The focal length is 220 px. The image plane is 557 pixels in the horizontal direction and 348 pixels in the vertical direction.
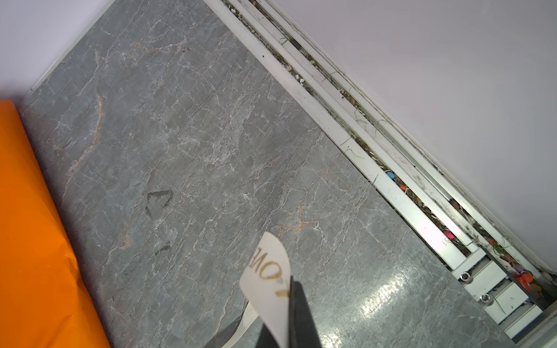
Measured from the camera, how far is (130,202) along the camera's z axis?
0.34 meters

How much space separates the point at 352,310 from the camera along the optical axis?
26.4 cm

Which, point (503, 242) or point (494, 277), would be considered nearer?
point (494, 277)

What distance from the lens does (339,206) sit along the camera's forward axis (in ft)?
0.90

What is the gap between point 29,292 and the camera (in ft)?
1.09

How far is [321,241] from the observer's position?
277mm

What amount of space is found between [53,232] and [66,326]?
12.2 cm

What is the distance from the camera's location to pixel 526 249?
0.27 m

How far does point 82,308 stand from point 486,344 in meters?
0.50

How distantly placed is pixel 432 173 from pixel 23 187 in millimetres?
582

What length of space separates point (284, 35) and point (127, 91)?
257 millimetres

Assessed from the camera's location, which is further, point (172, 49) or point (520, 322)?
point (172, 49)

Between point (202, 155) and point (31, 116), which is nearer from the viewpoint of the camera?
point (202, 155)

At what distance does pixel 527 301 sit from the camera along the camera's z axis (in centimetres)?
24.7

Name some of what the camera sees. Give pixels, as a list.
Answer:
- orange paper [10,234]

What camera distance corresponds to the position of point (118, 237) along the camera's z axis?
1.107 ft

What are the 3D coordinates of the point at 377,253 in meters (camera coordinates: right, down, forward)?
(0.120, 0.089, 0.262)

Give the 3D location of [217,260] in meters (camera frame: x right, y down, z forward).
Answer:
(-0.081, 0.109, 0.303)
